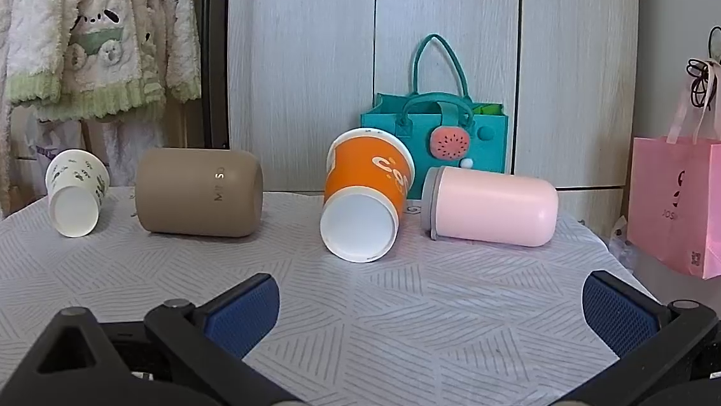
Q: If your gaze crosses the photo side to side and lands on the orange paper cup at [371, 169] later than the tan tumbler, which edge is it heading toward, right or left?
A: right
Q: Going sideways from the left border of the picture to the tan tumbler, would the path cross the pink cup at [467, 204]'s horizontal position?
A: no
